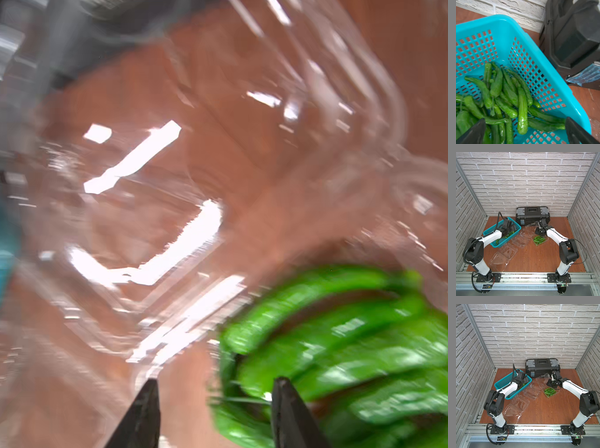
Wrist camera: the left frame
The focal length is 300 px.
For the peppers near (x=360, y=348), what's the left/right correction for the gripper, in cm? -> Right by 6.8 cm.
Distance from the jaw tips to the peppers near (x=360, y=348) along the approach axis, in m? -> 0.048 m.
